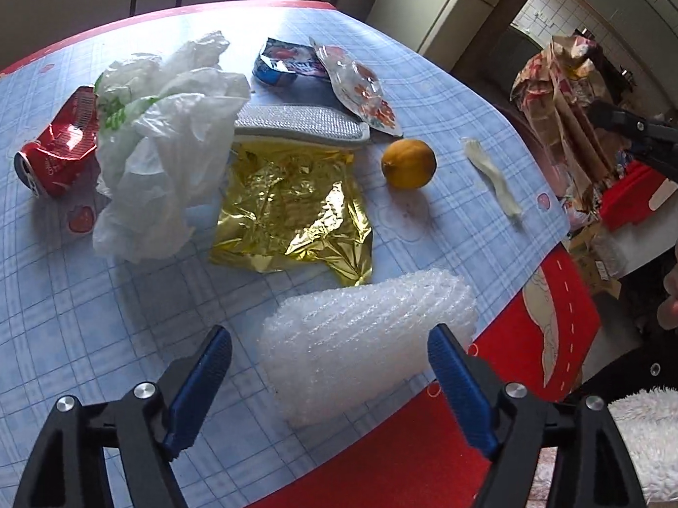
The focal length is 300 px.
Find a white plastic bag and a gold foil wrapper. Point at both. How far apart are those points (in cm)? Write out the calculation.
White plastic bag: pixel (167, 114), depth ≈ 11.6 cm
Gold foil wrapper: pixel (293, 205), depth ≈ 21.7 cm
Difference in the image plane ≈ 5.8 cm
Depth difference = 21.7 - 11.6 = 10.1 cm
Straight-line distance = sqrt(difference in the image plane^2 + depth difference^2) = sqrt(5.8^2 + 10.1^2) = 11.6 cm
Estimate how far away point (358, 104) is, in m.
0.299
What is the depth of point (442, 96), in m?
0.398
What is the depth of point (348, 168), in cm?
26.4
